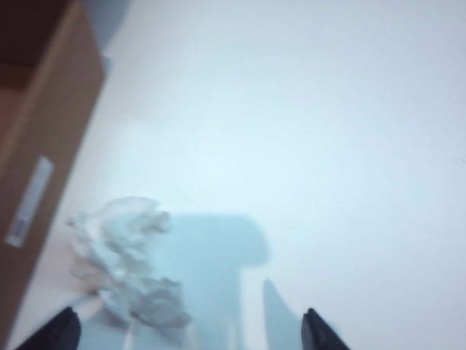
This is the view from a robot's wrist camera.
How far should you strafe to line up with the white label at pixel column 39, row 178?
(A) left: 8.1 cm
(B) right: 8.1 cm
A
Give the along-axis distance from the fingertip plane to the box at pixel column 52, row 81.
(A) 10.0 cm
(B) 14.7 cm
A
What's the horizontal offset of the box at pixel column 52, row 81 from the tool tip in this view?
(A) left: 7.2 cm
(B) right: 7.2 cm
A
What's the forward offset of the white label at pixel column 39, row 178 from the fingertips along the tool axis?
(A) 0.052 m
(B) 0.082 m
B
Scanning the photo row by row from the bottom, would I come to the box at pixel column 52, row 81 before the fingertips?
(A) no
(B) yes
A
